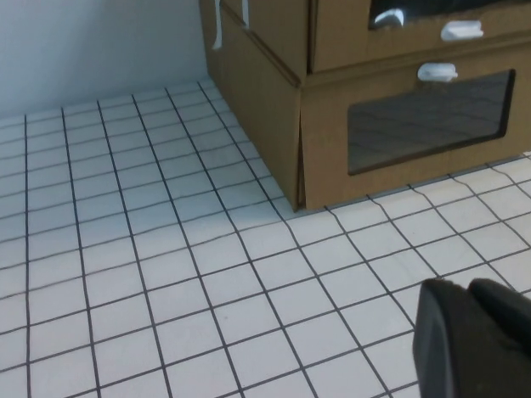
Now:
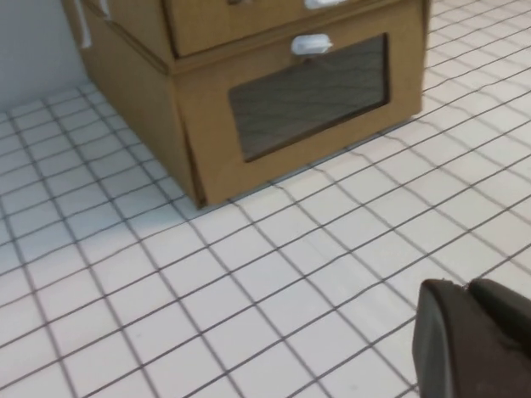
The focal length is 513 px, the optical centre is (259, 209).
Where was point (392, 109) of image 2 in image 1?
[505, 143]
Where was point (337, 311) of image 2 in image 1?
hidden
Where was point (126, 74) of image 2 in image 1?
[248, 75]
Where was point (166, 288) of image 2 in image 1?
[256, 279]
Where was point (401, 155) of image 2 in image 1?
[506, 190]
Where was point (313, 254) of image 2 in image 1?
[401, 273]
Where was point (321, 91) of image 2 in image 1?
[435, 115]
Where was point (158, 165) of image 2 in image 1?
[262, 164]
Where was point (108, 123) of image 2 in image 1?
[221, 119]
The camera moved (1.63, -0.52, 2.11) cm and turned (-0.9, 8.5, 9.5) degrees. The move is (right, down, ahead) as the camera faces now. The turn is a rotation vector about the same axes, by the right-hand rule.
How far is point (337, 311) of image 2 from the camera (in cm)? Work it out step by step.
In image 1: hidden, so can't triangulate
Depth: about 38.1 cm
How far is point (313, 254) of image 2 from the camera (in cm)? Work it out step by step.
In image 1: (401, 273)
Lens distortion: small
With the camera's turn undone = (401, 273) rotated by (0.9, -8.5, -9.5) degrees = (329, 246)
Disparity in x = 329 - 313 = 16 px
Pixels from centre = 329 - 259 = 70 px
Depth = (focal length * move right - pixels from centre * move ahead) / disparity = (513 * 1.63 - 70 * 2.11) / 16 = (836.19 - 147.7) / 16 = 688.49 / 16 = 43.0 cm
